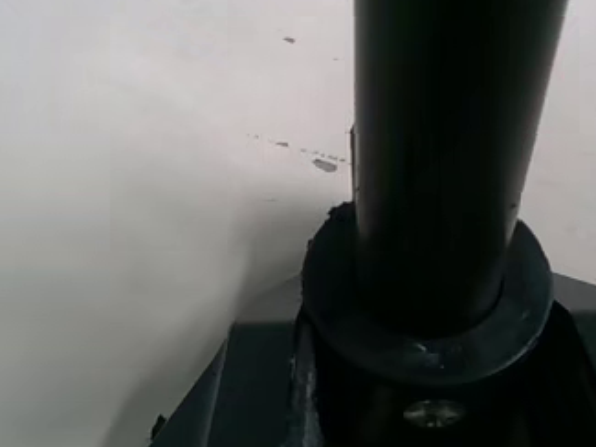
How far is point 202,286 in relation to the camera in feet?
0.36

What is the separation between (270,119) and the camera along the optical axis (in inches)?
5.33

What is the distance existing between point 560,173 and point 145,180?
72 millimetres

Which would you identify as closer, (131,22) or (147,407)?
(147,407)

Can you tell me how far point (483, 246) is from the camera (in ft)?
0.22

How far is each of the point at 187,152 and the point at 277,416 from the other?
0.243ft

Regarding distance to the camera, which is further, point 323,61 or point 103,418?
point 323,61

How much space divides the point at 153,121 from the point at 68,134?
0.02 meters

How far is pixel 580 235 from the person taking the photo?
0.12 m

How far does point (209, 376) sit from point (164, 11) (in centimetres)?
11.3

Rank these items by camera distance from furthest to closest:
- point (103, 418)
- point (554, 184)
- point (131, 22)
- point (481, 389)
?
point (131, 22) → point (554, 184) → point (103, 418) → point (481, 389)

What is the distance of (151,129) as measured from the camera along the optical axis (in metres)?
0.14

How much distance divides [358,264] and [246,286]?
36 mm

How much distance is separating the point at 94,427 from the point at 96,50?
0.09 meters

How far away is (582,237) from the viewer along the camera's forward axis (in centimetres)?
11.5

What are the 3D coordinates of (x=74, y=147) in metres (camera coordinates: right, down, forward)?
(-0.040, -0.014, 0.134)

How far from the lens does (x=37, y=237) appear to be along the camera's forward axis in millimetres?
120

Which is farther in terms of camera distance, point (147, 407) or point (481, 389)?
point (147, 407)

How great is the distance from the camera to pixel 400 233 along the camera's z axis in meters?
0.07

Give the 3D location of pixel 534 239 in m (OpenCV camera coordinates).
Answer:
(0.026, 0.002, 0.079)

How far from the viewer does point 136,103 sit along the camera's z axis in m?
0.14

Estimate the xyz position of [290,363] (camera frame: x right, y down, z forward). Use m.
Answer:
(-0.001, 0.014, 0.070)

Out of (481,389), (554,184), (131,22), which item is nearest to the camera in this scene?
(481,389)
